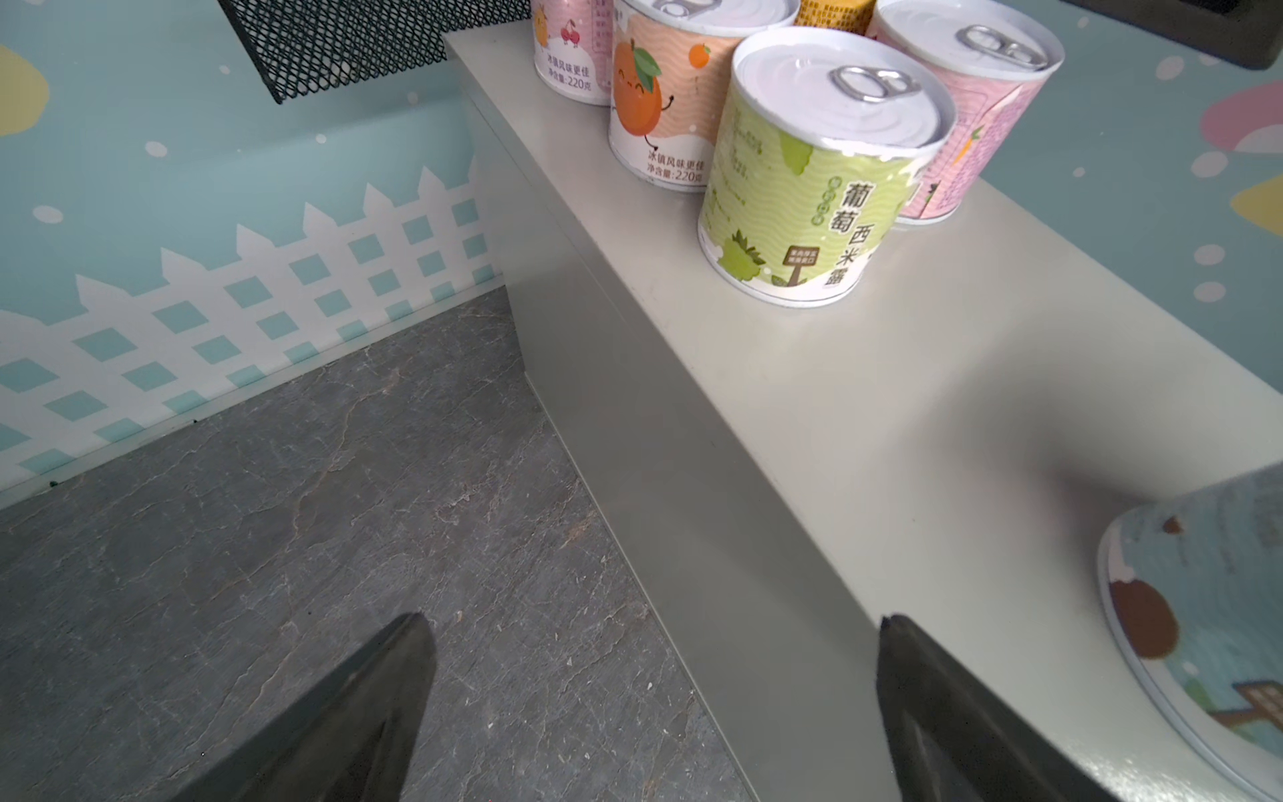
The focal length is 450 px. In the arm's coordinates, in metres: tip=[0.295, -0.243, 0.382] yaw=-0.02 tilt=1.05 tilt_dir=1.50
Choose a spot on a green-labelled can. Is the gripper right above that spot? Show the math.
Green-labelled can: at (819, 160)
Going straight down, the gripper lands at: (609, 692)
Offset right in the picture ≈ 0.051 m
Offset up in the picture ≈ 0.118 m
Picture right, in the arm's axes = (cos(yaw), sin(yaw)) = (cos(-0.02), sin(-0.02)) = (1.000, -0.020)
Picture up, in the arm's axes = (-sin(yaw), cos(yaw)) = (0.020, 1.000)
Move = offset right * picture right + offset up * picture up = 0.051 * (1.000, -0.020) + 0.118 * (0.020, 1.000) = (0.053, 0.117) m
Target = tip + move = (0.295, -0.243) + (0.053, 0.117) = (0.348, -0.126) m
Distance to move = sqrt(0.053^2 + 0.117^2) = 0.128 m
Lined up (within 0.02 m)? 0.128 >= 0.02, so no
